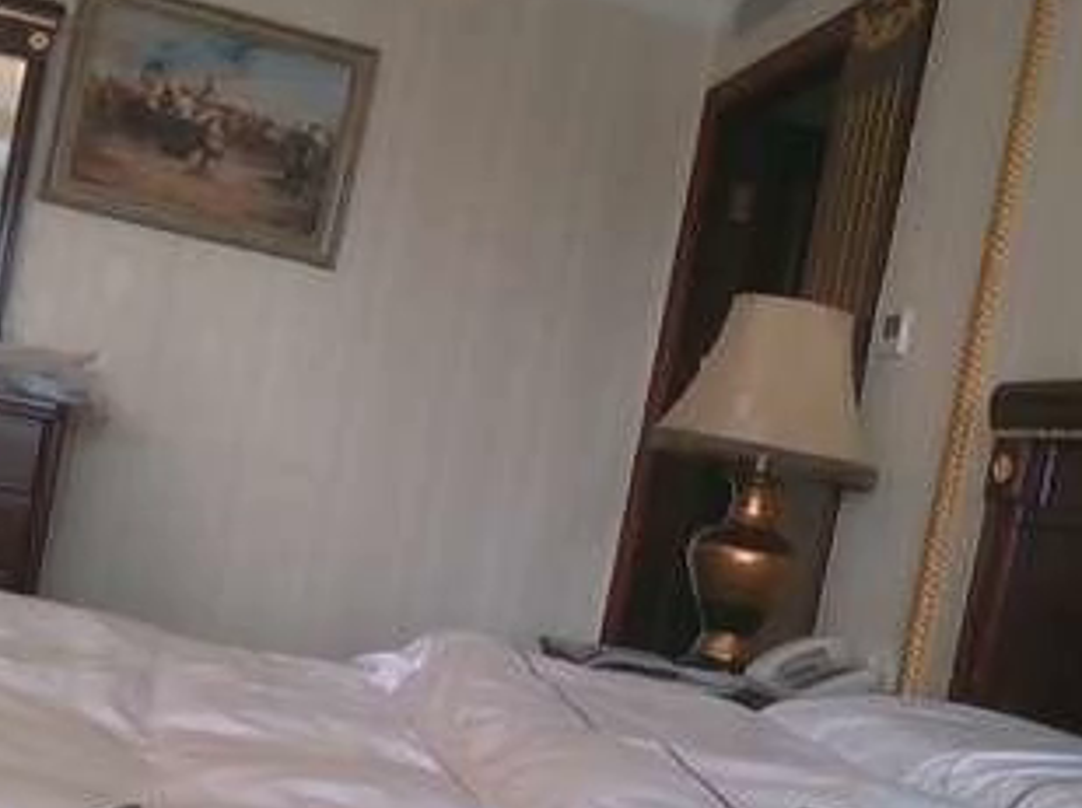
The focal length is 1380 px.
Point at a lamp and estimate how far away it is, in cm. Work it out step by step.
Location: (765, 397)
Edge pixels: (741, 295), (781, 590)
Apparent size = √((781 − 741)² + (590 − 295)²) = 298 px
Real size ≈ 58.4 cm
Distance from the camera = focal length × real size ÷ apparent size = 1380 × 58.4 ÷ 298 = 270.4 cm
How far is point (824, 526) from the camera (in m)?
2.83
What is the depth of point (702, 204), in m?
3.87
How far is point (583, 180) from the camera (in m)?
3.93
